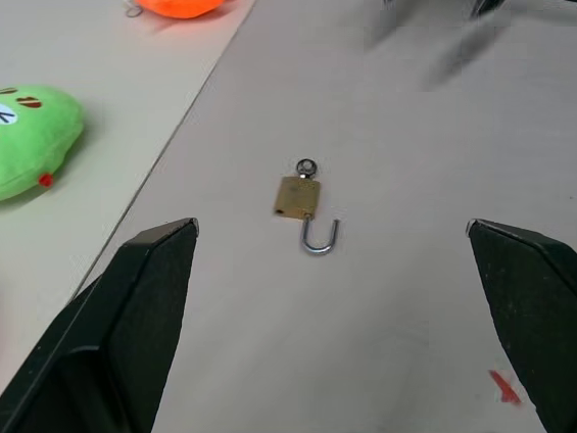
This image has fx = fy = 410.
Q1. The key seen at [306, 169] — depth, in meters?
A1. 0.246 meters.

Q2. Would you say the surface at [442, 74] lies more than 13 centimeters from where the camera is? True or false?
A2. True.

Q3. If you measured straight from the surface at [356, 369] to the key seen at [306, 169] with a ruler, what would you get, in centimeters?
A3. 12.1 centimeters.

